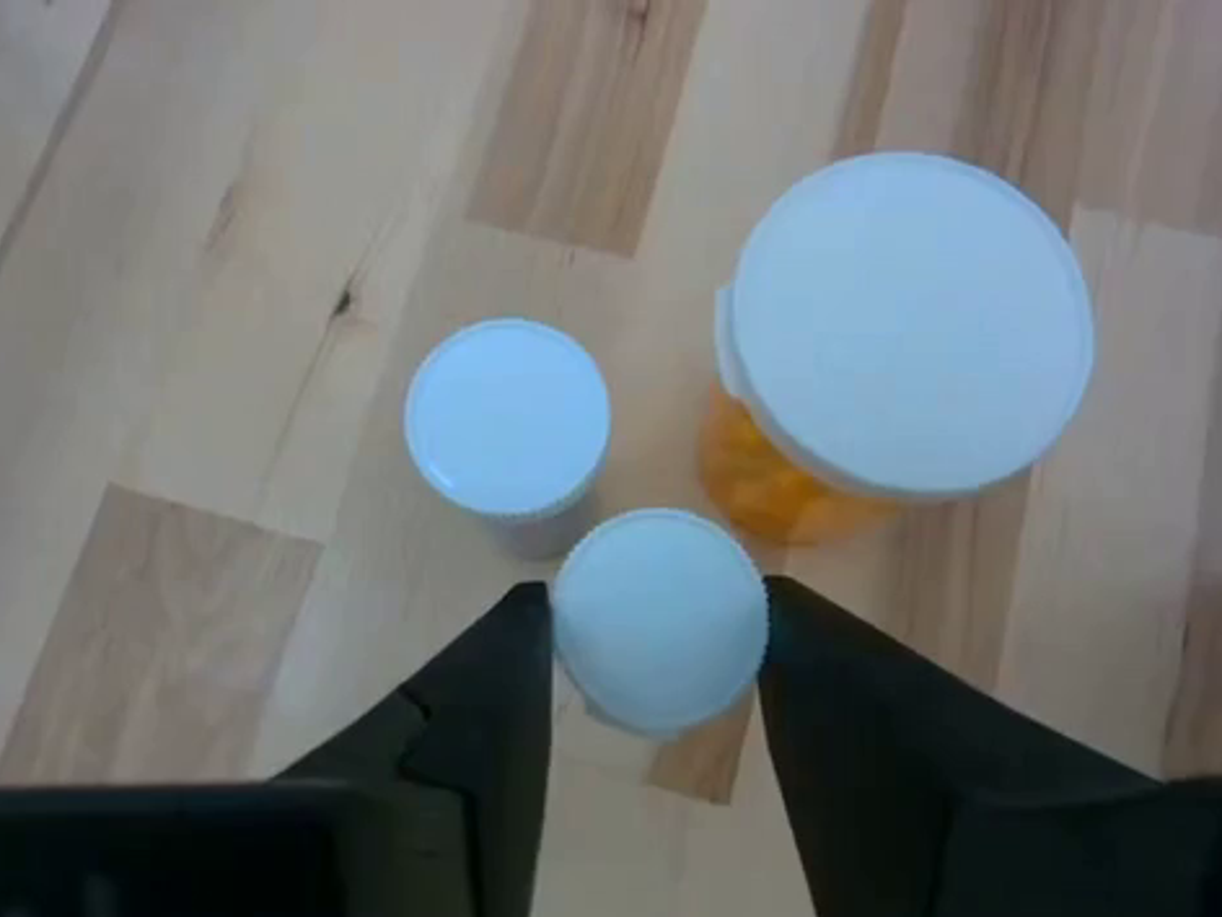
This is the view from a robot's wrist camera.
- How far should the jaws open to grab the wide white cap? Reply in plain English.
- It's about 4.4 cm across.
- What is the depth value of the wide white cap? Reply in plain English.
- I'd estimate 10.2 cm.
